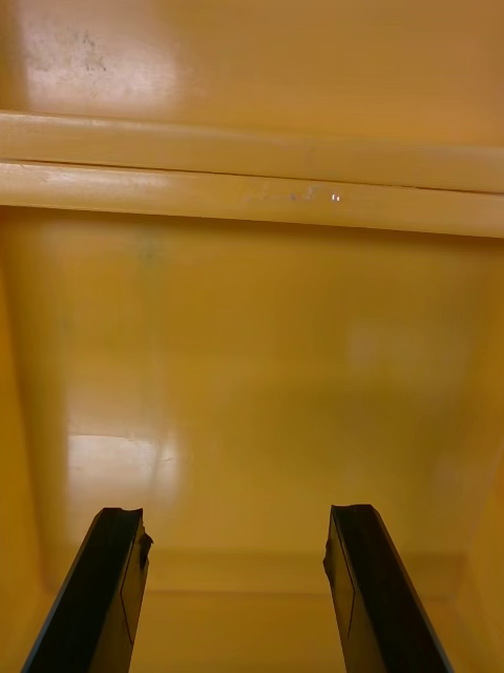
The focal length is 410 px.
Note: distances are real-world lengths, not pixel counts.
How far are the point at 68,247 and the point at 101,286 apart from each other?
26 mm

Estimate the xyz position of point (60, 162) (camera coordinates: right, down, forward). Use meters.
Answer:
(-0.062, -0.056, 0.141)

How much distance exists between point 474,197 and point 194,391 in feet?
0.558

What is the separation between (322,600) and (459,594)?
9.8 cm

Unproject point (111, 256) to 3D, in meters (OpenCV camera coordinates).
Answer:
(-0.068, -0.037, 0.216)

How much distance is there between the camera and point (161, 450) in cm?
25.7

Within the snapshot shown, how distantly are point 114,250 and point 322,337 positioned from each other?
0.401ft

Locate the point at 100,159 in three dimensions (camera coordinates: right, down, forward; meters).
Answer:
(-0.049, -0.057, 0.141)

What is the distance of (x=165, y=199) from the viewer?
0.478ft

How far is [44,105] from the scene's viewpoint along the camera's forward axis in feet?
0.630

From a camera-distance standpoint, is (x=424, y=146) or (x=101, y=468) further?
(x=101, y=468)

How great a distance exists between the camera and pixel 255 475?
10.42 inches

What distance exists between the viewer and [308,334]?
233 mm

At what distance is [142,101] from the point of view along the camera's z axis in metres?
0.192

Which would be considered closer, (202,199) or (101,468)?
(202,199)

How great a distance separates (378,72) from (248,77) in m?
0.061

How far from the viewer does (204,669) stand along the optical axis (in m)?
0.258

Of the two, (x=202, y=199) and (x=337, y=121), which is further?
(x=337, y=121)

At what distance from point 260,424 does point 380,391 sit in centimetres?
7.4

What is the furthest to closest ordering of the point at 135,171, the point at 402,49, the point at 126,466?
1. the point at 126,466
2. the point at 402,49
3. the point at 135,171

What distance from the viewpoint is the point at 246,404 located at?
0.247 m

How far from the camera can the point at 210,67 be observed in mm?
188

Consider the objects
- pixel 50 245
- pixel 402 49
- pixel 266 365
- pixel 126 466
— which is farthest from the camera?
pixel 126 466
